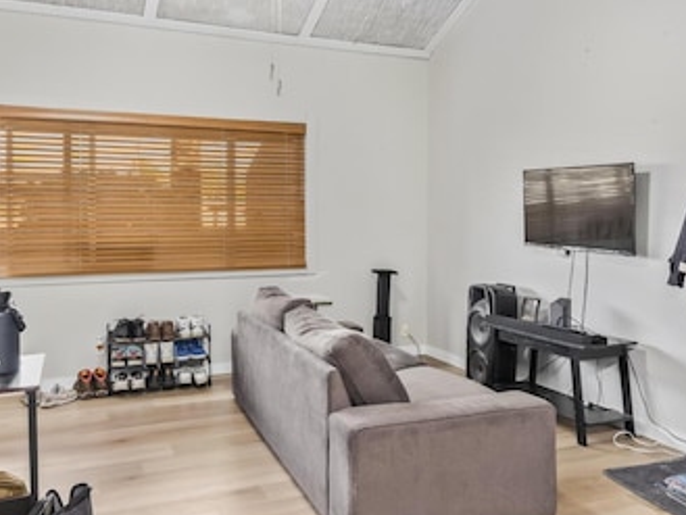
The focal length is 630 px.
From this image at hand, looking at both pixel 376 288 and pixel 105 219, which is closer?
pixel 105 219

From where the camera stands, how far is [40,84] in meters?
4.55

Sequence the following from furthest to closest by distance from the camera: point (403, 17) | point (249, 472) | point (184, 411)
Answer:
point (403, 17)
point (184, 411)
point (249, 472)

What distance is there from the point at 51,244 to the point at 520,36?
150 inches

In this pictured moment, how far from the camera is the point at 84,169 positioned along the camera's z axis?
4.74 metres

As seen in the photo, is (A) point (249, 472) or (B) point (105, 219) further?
(B) point (105, 219)

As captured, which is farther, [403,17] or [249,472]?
[403,17]

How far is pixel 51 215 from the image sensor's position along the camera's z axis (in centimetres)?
467

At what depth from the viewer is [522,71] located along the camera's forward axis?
177 inches

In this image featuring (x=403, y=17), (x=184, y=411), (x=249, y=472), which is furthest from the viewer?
(x=403, y=17)

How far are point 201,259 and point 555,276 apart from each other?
2.73m

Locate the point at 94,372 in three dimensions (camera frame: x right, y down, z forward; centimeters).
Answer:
(-182, 83, 468)

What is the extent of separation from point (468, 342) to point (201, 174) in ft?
8.17

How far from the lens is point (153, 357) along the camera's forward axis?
4.67m

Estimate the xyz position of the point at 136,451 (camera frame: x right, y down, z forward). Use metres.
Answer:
(-1.14, 1.06, 3.56)

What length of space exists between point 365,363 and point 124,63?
3370 millimetres

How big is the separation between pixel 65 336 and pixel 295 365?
2.59 meters

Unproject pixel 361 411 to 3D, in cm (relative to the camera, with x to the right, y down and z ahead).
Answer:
(7, 60, 253)

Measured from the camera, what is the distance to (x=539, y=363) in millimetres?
4523

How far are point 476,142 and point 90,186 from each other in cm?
307

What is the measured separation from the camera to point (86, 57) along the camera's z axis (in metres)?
4.65

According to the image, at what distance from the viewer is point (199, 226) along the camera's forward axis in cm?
511

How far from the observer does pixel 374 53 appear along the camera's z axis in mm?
5535
